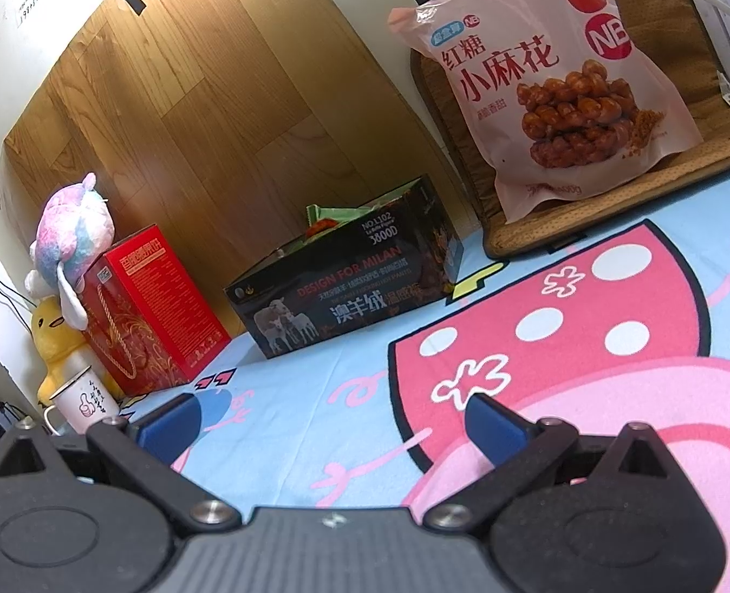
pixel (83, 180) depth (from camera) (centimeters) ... 51.6
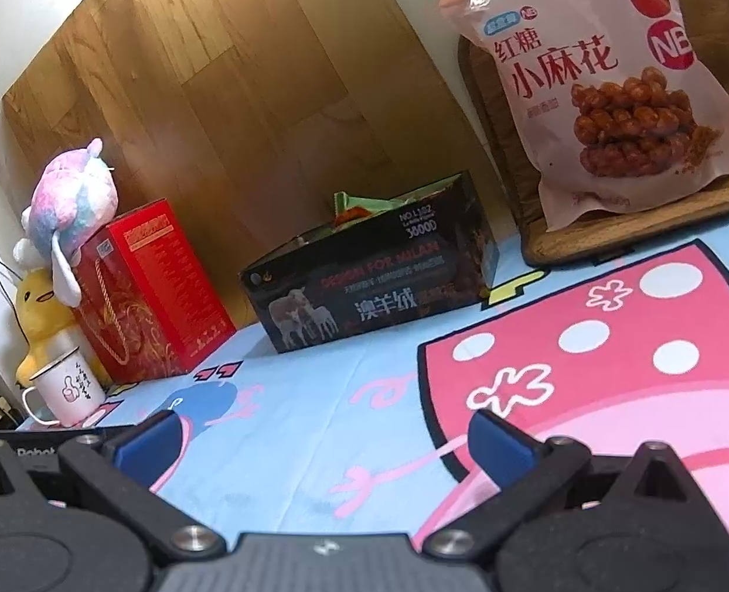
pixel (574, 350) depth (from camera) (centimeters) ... 20.0
